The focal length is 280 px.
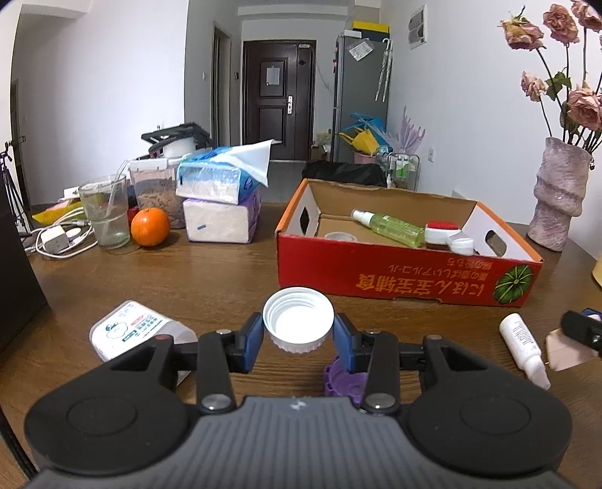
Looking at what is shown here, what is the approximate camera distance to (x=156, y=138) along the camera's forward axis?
413mm

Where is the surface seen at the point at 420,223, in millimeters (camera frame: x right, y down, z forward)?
(221, -49, 481)

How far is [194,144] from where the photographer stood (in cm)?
43.4

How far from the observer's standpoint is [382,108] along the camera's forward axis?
262.1 centimetres

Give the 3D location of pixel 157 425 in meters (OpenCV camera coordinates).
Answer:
(-0.030, 0.037, 0.046)

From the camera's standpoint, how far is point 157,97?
213.6 cm

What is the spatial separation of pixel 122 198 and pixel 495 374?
47.9cm

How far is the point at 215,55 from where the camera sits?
9.420 ft

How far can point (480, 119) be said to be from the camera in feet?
3.47

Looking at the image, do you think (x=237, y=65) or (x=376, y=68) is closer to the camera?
(x=376, y=68)

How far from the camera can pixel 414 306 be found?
29.4 centimetres

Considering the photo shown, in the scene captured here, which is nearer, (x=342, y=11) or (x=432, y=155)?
(x=432, y=155)

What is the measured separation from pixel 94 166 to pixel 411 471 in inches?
135.95

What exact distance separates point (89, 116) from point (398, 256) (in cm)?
334.6

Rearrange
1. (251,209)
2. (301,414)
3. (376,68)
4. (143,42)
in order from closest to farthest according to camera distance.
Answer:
(301,414), (251,209), (143,42), (376,68)

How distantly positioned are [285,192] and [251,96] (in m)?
2.23

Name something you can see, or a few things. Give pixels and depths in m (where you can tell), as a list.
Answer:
- white bottle cap [298, 318]: 0.153 m
- purple cap [344, 379]
- glass [105, 212]
- tape roll [340, 237]
- green spray bottle [387, 222]: 0.436 m
- red cardboard box [406, 274]: 0.282 m

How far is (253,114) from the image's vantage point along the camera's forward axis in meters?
4.22
